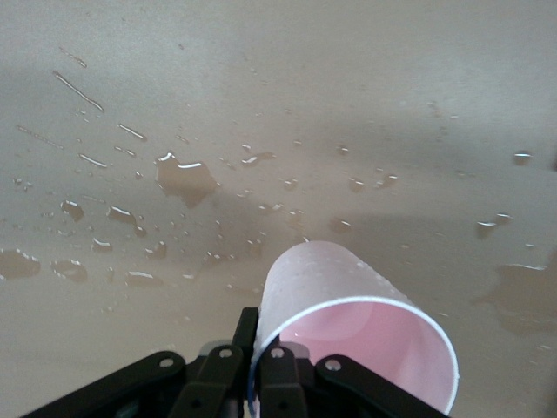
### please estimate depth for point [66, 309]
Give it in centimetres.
32.8

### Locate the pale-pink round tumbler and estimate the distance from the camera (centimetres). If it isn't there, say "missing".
[365, 326], 19.8 cm

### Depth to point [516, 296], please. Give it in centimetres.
30.7

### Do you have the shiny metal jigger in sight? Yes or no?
No

